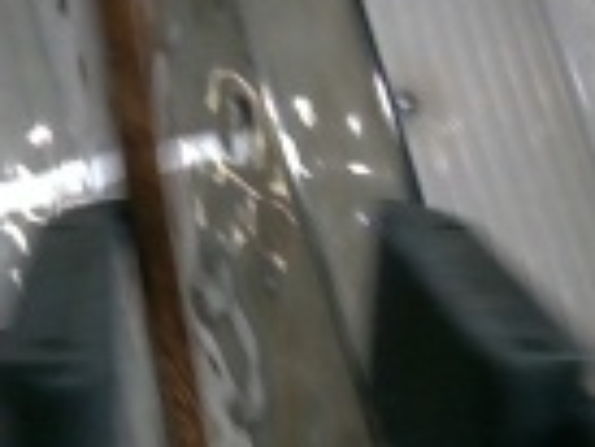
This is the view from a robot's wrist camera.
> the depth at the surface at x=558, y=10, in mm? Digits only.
321
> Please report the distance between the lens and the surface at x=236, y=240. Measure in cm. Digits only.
17.1
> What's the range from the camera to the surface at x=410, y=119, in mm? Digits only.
277
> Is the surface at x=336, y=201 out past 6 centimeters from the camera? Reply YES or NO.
YES.
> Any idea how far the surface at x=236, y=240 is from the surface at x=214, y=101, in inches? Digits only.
1.0
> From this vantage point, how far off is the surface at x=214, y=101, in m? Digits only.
0.168
